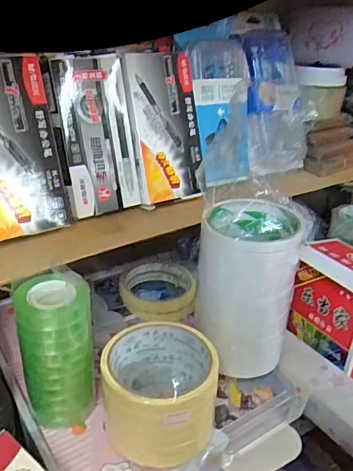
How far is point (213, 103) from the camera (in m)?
0.505
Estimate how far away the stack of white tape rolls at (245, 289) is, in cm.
41.8
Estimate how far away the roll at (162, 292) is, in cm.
51.2
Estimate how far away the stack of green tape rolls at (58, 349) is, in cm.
35.5
